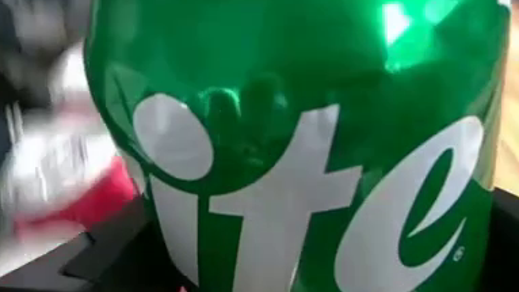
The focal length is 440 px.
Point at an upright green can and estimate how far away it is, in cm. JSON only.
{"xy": [298, 105], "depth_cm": 5.6}
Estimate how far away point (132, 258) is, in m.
0.070
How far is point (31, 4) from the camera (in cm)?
257.4
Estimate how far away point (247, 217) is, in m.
0.064
